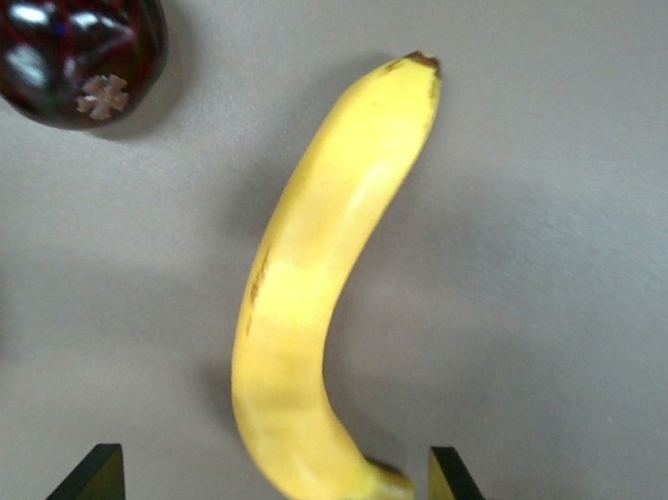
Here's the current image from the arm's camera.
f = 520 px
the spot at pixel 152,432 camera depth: 9.0in
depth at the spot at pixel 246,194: 8.5in
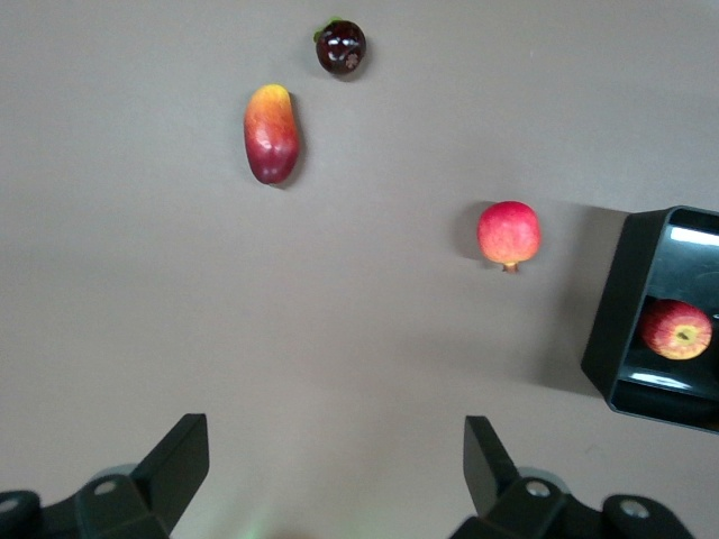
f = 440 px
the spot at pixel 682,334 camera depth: 20.3in
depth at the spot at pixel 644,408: 20.5in
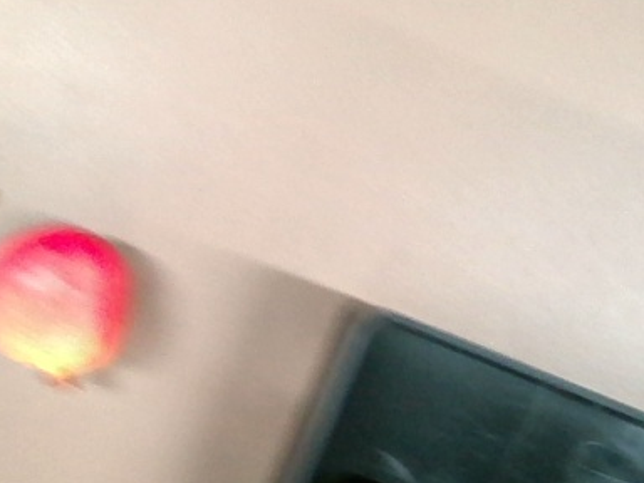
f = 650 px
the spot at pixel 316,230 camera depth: 15.2in
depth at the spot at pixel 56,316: 12.1in
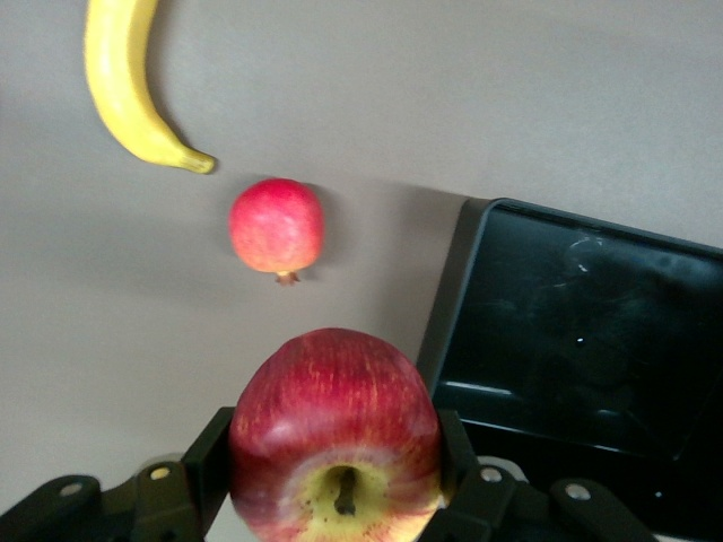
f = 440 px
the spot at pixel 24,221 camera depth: 15.7in
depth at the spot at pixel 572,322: 16.6in
